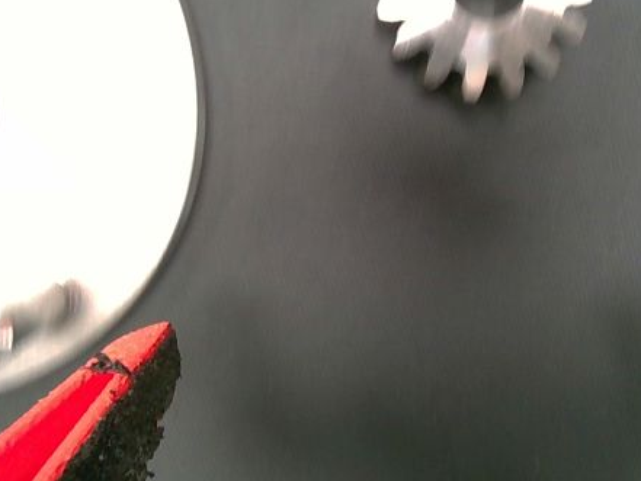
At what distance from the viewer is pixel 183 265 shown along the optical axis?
14.2 centimetres

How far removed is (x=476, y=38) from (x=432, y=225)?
46 mm

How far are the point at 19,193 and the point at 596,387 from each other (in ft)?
0.492

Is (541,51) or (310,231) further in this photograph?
(310,231)

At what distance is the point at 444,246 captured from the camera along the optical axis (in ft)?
0.450

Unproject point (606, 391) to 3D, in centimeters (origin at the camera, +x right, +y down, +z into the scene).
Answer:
(7.6, 4.0, 14.3)

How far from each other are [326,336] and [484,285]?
0.042m

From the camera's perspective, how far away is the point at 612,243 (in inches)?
5.27

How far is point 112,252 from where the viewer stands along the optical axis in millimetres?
136

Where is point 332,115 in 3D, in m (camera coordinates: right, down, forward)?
(0.003, -0.030, 0.132)

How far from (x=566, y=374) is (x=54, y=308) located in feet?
0.413

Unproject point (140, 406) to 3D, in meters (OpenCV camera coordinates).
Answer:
(-0.027, 0.025, 0.089)

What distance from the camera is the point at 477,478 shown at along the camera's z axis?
0.152 meters

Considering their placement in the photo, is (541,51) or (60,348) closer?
(541,51)

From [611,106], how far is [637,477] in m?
0.101

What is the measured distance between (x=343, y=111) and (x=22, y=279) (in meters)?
0.084

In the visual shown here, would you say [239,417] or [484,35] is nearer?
[484,35]

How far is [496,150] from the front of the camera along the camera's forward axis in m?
0.131

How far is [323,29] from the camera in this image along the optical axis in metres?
0.127

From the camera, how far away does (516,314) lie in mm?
140

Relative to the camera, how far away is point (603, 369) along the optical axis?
0.142 m
